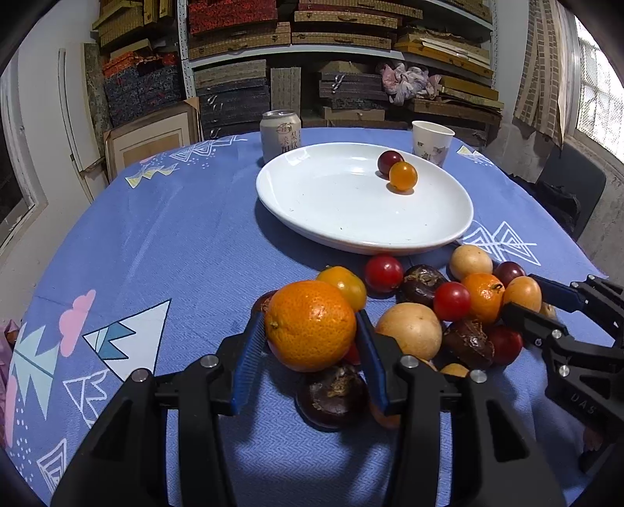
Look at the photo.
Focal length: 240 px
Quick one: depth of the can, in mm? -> 322 mm
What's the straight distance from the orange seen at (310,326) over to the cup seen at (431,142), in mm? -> 342 mm
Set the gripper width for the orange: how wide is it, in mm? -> 43 mm
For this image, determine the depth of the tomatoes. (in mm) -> 171 mm
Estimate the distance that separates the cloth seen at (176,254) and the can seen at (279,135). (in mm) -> 224 mm
